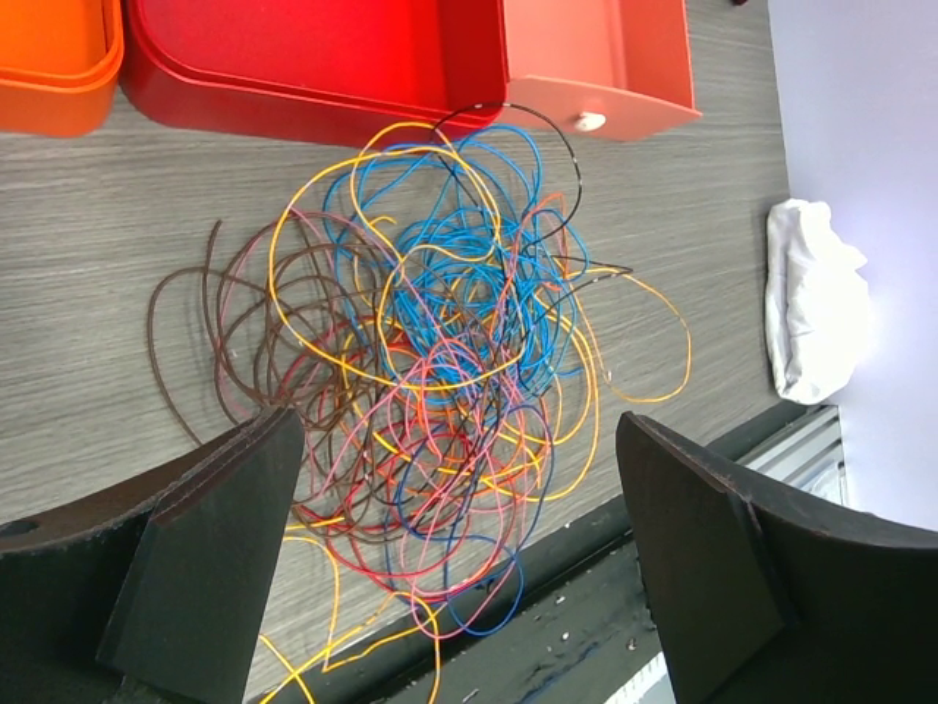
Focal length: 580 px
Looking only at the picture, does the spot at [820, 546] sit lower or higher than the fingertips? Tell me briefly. The spot at [820, 546] is lower in the picture.
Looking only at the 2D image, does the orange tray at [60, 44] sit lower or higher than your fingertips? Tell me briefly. In the 2D image, the orange tray at [60, 44] appears higher than the fingertips.
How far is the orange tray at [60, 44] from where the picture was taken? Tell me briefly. Somewhere near 245 mm.
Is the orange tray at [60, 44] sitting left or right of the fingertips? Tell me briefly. My answer: left.
